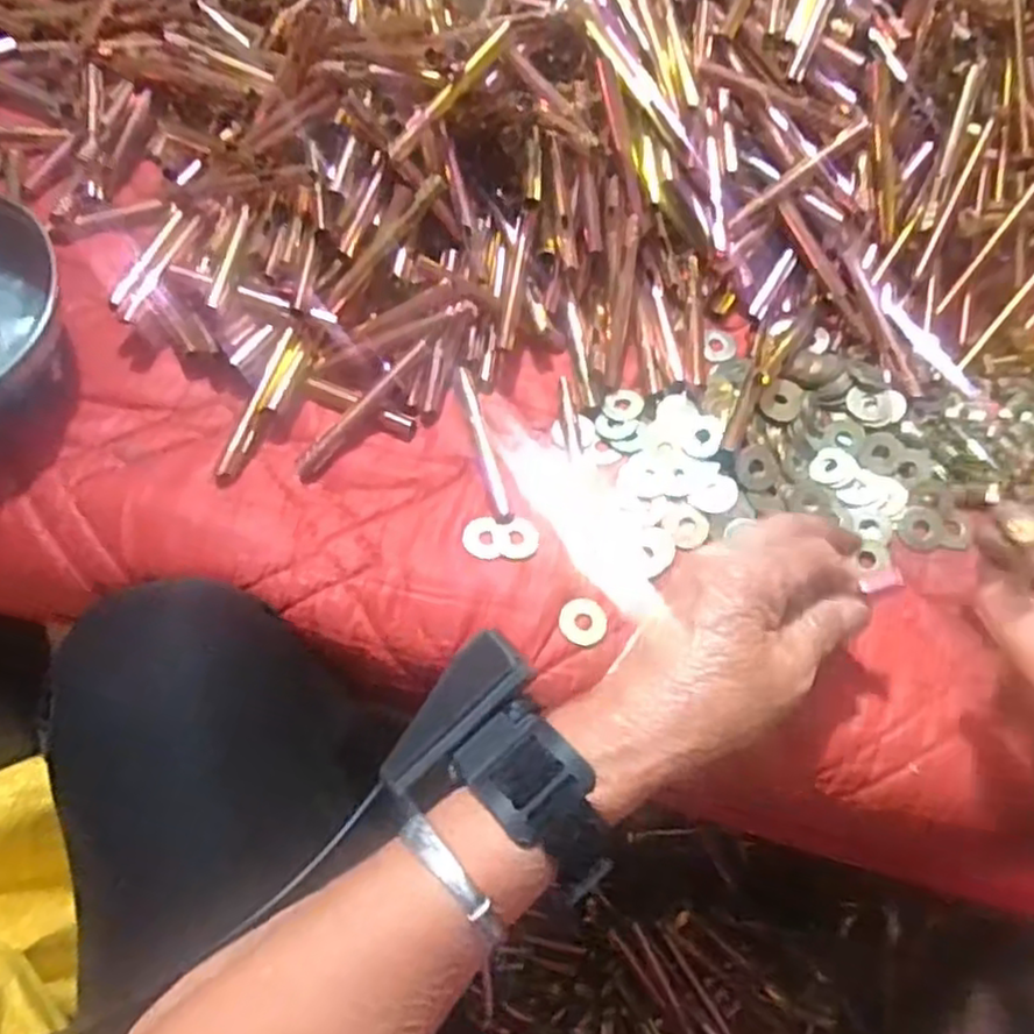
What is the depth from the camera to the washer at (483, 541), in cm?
41.0
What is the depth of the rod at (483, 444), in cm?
43.3
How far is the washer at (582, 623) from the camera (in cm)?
39.3
